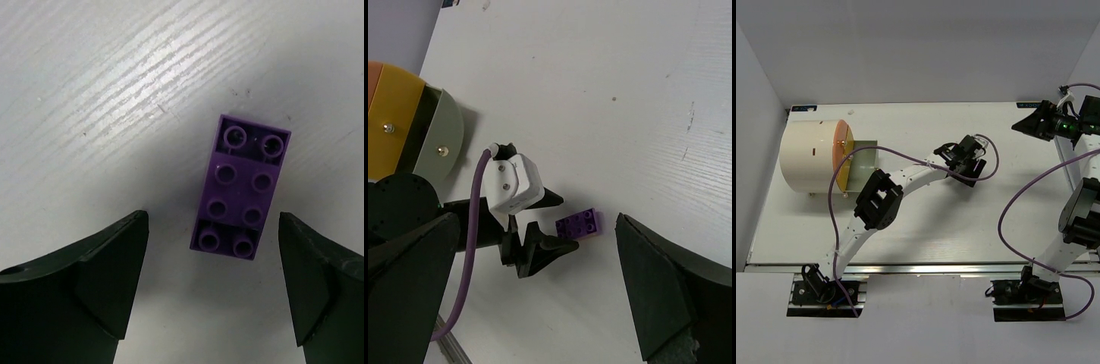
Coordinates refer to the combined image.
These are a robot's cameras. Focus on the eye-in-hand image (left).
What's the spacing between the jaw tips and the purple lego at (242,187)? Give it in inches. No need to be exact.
About 1 inch from the purple lego at (242,187).

